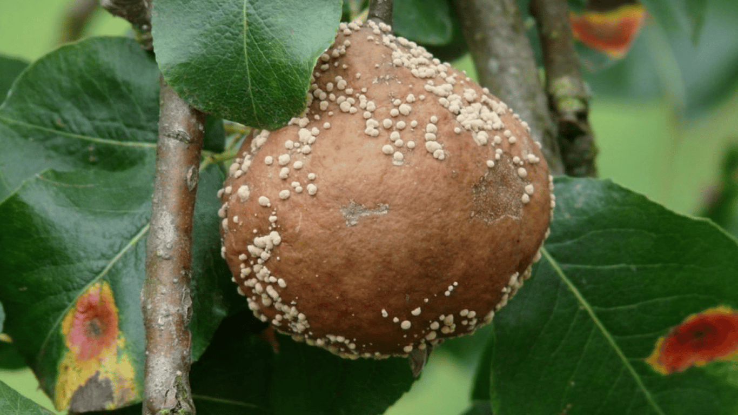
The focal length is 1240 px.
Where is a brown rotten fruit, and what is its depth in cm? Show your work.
Pixel: (384, 202)
Edges: (252, 308), (511, 111)
Size in pixels = √((511 − 252)² + (308 − 111)²) = 325 px
True size ≈ 6.0 cm
Depth = focal length × true size ÷ size in pixels = 1240 × 6.0 ÷ 325 = 22.9 cm
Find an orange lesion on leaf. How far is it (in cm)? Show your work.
Pixel: (94, 355)
Edges: (94, 408), (95, 283)
Size in pixels = √((95 − 94)² + (408 − 283)²) = 125 px
True size ≈ 2.5 cm
Depth = focal length × true size ÷ size in pixels = 1240 × 2.5 ÷ 125 = 24.8 cm
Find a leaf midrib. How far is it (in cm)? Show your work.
Pixel: (603, 332)
Edges: (542, 247), (663, 414)
Size in pixels = √((663 − 542)² + (414 − 247)²) = 206 px
True size ≈ 4.5 cm
Depth = focal length × true size ÷ size in pixels = 1240 × 4.5 ÷ 206 = 27.1 cm
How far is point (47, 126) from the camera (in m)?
0.275
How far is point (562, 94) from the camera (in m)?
0.306
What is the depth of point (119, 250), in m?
0.256
